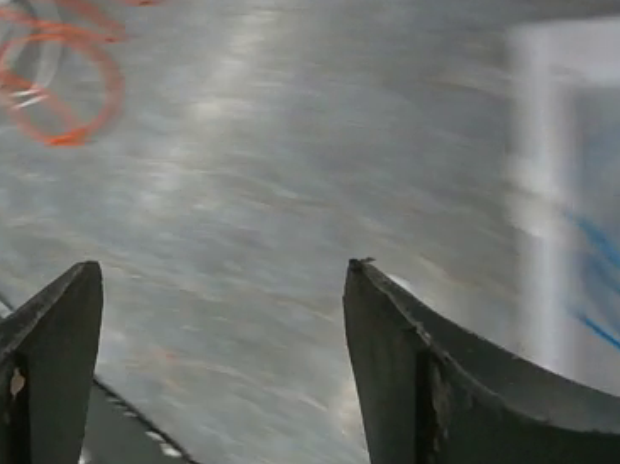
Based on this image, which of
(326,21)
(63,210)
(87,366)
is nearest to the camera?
(87,366)

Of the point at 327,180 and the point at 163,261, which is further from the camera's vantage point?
the point at 163,261

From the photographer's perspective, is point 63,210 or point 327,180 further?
point 63,210

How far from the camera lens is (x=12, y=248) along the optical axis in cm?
35.7

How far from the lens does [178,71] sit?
0.310 metres

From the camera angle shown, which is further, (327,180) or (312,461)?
(312,461)

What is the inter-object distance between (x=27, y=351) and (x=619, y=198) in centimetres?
24.9

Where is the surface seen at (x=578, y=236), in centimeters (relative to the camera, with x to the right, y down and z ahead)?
(10.9, 0.1, 28.5)

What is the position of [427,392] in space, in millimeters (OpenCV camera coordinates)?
(15, 21, 92)

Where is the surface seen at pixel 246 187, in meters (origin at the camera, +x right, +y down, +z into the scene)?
(-0.031, -0.022, 0.317)

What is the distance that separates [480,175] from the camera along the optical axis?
291 mm

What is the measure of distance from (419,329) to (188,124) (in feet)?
0.762

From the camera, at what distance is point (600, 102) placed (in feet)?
0.888

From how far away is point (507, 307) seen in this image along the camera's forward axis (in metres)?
0.303

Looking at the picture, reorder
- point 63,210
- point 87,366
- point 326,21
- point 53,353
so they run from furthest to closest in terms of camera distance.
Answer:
1. point 63,210
2. point 326,21
3. point 87,366
4. point 53,353

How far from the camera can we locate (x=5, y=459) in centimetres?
8.2

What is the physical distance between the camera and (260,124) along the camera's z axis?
30.7cm

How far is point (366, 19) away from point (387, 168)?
6.5 centimetres

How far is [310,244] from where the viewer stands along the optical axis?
31.7 cm

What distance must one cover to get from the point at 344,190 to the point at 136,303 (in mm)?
129

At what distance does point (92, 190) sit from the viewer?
33.6 cm

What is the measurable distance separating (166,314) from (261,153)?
10.1 cm

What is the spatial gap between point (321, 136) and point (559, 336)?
0.134 metres
